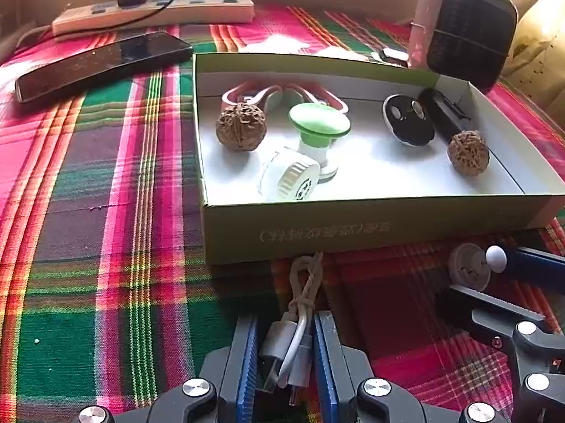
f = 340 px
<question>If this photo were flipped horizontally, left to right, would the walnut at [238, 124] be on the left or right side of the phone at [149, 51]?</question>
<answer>Left</answer>
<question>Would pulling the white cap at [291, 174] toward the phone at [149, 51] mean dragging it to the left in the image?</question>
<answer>Yes</answer>
